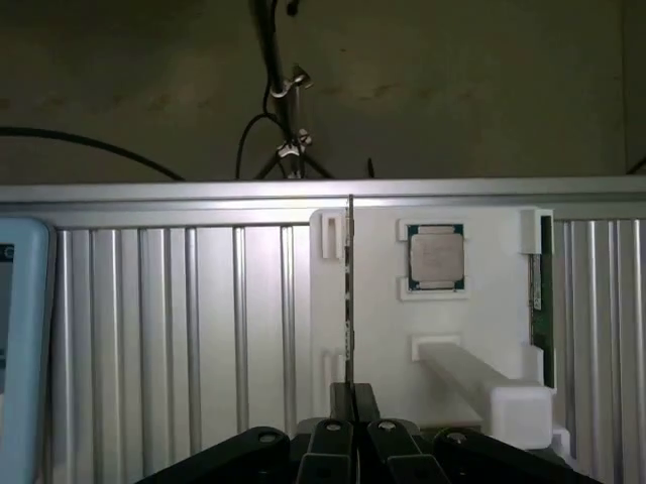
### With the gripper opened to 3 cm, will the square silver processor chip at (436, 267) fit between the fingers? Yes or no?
No.

